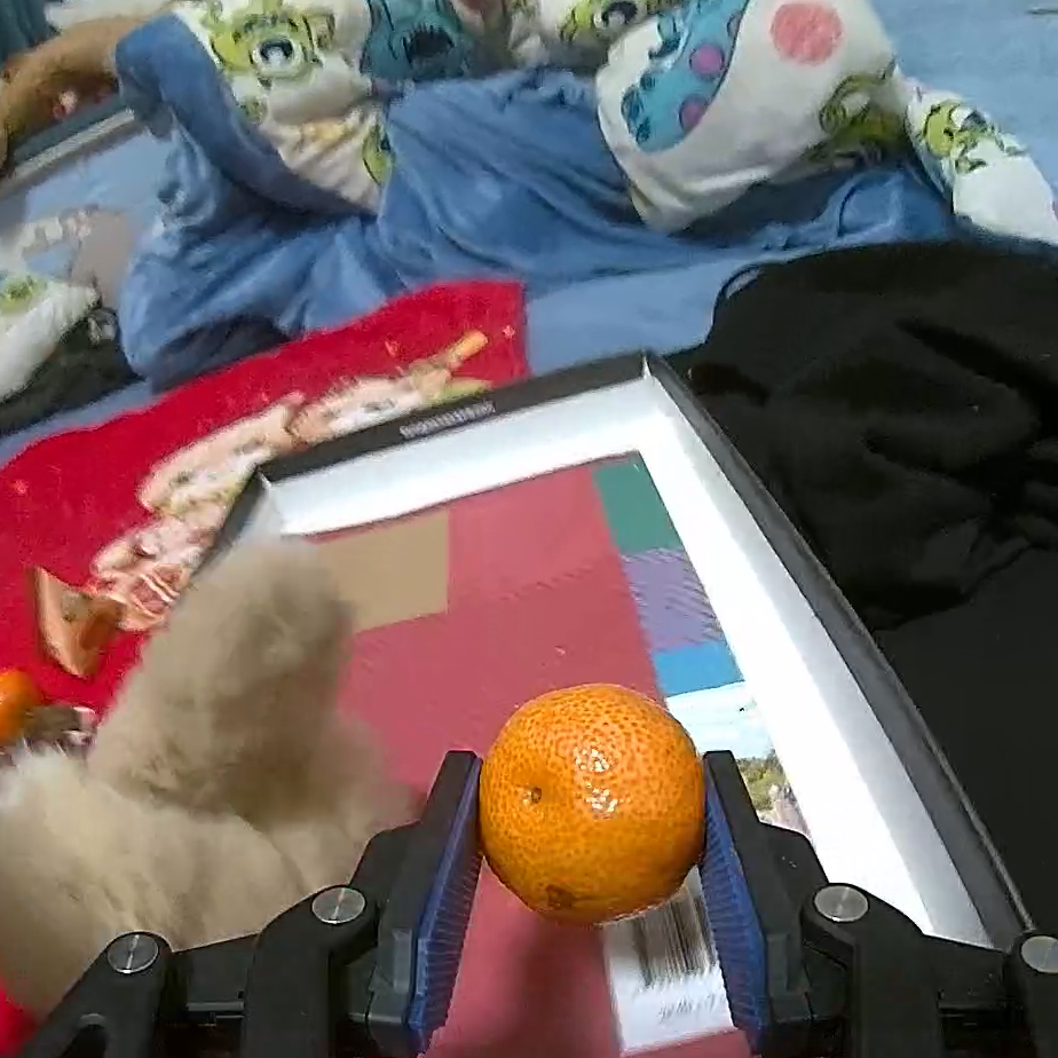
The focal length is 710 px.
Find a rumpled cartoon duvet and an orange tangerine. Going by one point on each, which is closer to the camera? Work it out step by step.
Rumpled cartoon duvet: at (535, 64), depth ≈ 84.5 cm
Orange tangerine: at (592, 803), depth ≈ 9.7 cm
Depths: 9.7 < 84.5
Closer: orange tangerine
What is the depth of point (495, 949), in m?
0.15
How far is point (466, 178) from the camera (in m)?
0.74
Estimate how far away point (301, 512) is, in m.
0.33
